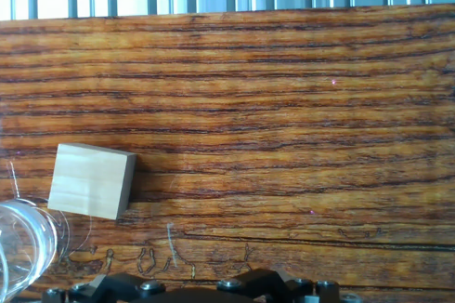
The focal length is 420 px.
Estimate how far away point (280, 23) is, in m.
0.417
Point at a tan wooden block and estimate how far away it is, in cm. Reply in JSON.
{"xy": [94, 170], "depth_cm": 35.8}
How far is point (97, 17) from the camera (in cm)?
41.7
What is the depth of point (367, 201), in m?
0.414
